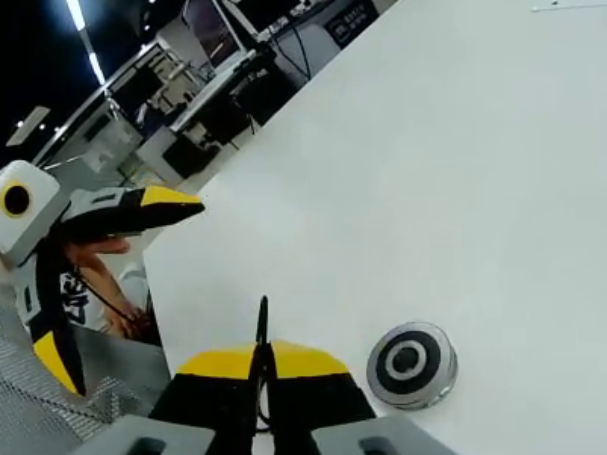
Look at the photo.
How far from point (445, 55) is the metal wheel near (409, 366)?

Looks like 14.4 inches.

Give me the range from the camera to the metal wheel near (409, 366).

Close to 5.1 inches.

Where along the depth axis is point (445, 55), counting from the camera?

Roughly 13.1 inches from the viewpoint.

Which is closer to where the photo was taken from, point (439, 374) or point (280, 159)?

Point (439, 374), it seems.

